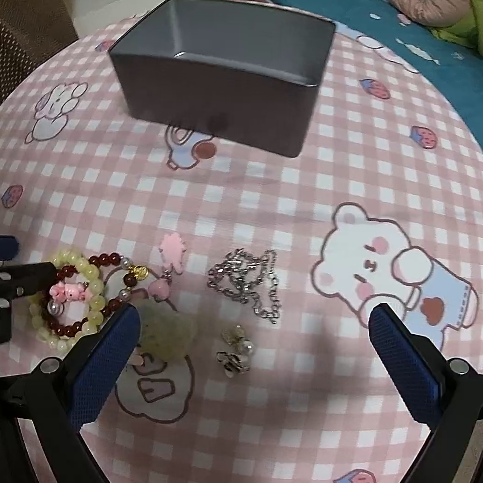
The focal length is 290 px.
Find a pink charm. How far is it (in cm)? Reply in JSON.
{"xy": [171, 251], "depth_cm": 17.3}
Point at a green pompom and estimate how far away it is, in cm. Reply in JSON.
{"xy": [164, 330], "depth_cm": 14.8}
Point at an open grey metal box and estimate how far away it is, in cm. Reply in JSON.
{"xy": [226, 70], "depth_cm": 14.6}
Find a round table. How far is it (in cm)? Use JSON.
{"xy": [348, 210], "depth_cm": 19.0}
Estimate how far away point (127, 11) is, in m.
0.825
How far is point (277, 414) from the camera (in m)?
0.140
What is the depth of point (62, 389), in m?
0.060
